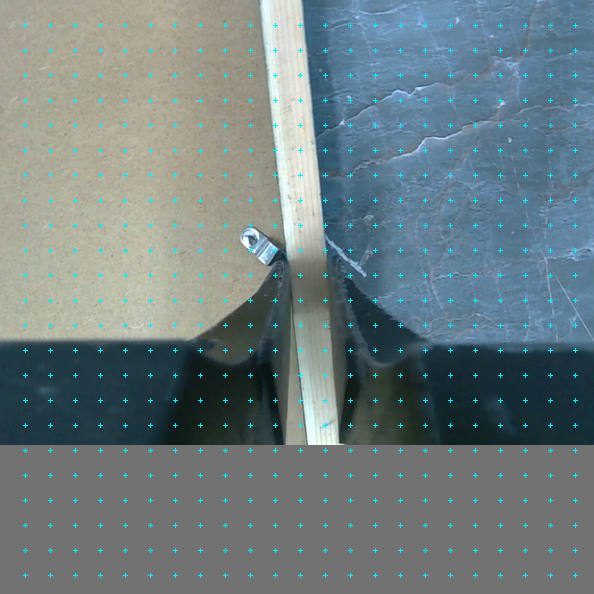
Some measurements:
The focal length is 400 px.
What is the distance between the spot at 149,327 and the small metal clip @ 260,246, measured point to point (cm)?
Around 5.6 cm.
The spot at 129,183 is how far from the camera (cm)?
Somewhere near 15.9 cm.
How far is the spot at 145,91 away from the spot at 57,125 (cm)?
~3.6 cm
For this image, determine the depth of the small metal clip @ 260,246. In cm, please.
I'd say 16.0 cm.
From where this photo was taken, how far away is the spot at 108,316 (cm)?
Roughly 16.4 cm from the viewpoint.
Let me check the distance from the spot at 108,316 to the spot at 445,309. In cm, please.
I'd say 13.7 cm.
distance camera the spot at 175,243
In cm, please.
I'd say 16.2 cm.
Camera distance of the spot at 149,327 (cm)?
Depth: 16.4 cm.
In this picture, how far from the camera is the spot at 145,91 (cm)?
Around 15.7 cm.
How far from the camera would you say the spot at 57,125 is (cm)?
Looks like 15.7 cm.
